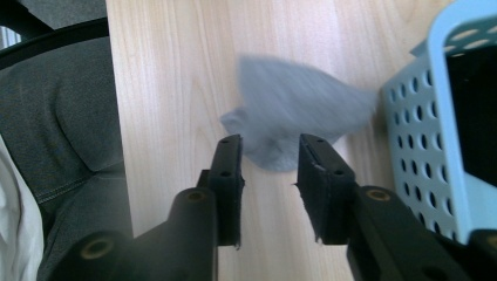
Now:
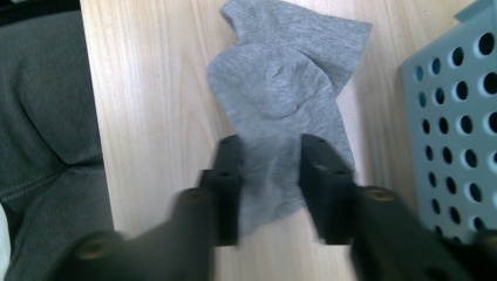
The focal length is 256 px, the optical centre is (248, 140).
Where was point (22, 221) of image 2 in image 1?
[54, 221]
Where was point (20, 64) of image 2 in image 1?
[57, 85]
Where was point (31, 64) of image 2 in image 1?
[66, 85]
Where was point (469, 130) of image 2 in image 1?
[426, 146]
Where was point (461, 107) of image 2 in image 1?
[420, 126]
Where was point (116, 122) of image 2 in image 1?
[136, 136]
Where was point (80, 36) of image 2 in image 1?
[107, 59]
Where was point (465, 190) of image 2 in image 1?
[427, 197]
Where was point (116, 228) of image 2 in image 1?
[134, 229]
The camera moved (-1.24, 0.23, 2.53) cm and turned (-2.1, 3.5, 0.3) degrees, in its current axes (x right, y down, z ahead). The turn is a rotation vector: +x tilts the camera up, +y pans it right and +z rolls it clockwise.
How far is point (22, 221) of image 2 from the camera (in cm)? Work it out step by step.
Same point in image 1: (54, 221)
Lens distortion: small
Without the rotation = (54, 221) rotated by (2.1, -3.5, -0.3) degrees = (31, 216)
Disparity in x = 31 − 22 = 9 px, too small to triangulate
Estimated depth ≈ 28.2 cm
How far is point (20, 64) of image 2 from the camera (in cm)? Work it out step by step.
Same point in image 1: (57, 85)
Lens distortion: small
Without the rotation = (57, 85) rotated by (2.1, -3.5, -0.3) degrees = (29, 73)
Disparity in x = 29 − 20 = 9 px, too small to triangulate
Estimated depth ≈ 26.6 cm
